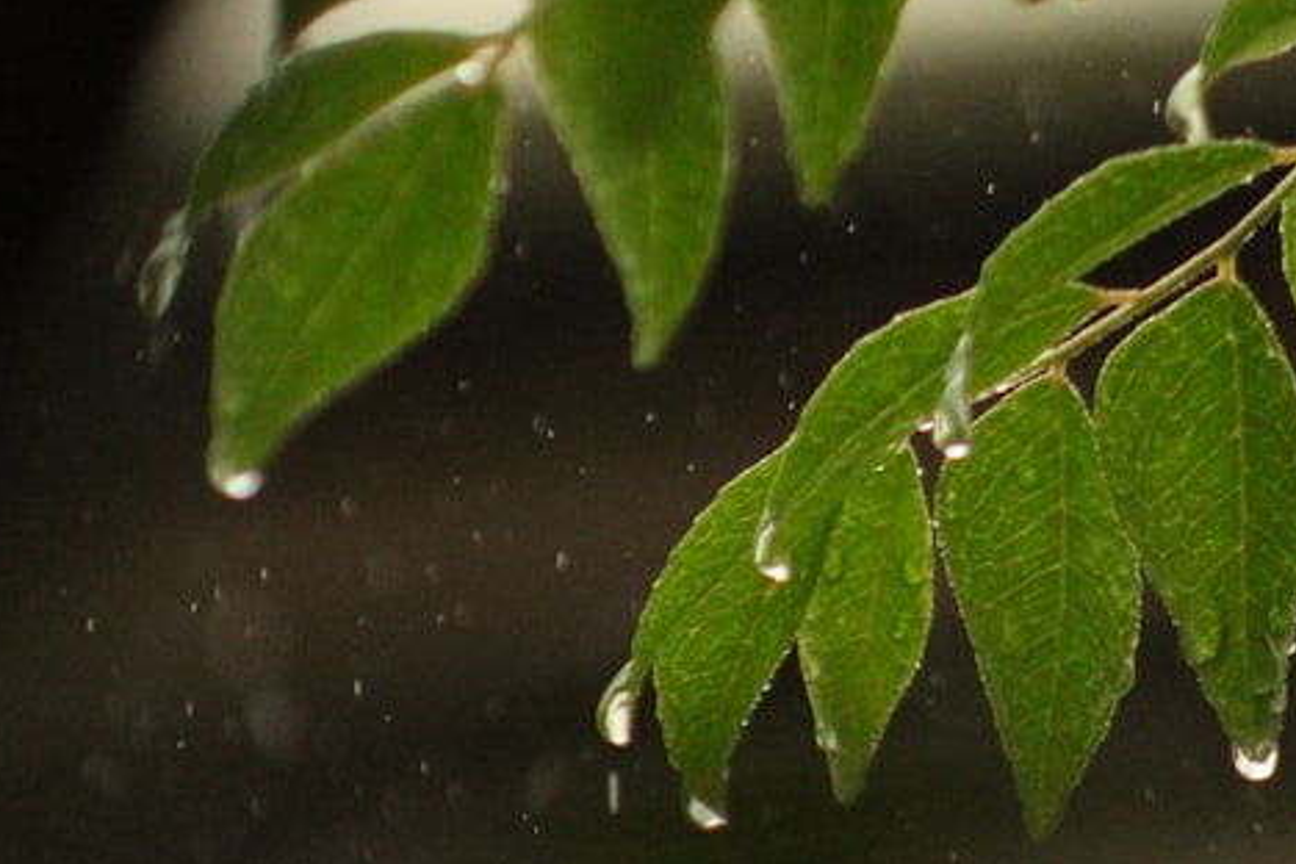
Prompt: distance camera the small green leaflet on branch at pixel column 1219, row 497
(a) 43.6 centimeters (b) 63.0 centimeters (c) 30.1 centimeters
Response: (c) 30.1 centimeters

